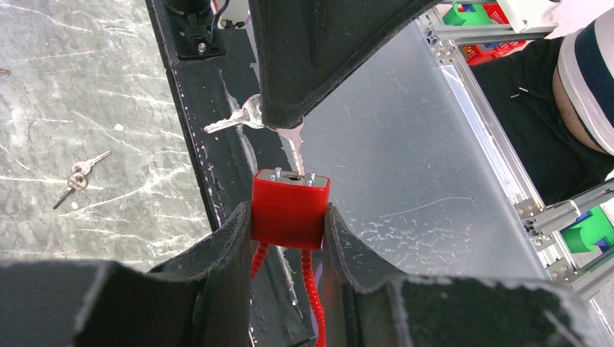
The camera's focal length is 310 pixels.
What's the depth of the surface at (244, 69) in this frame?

475 mm

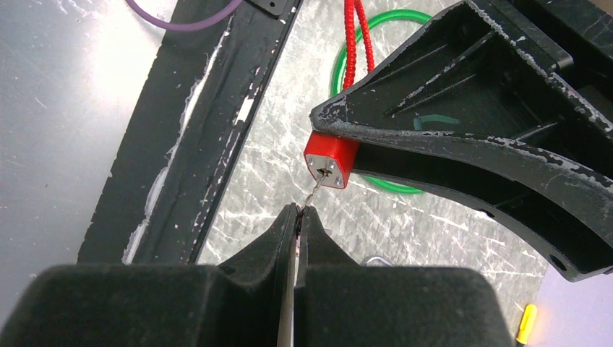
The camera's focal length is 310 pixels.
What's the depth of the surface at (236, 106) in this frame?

387 mm

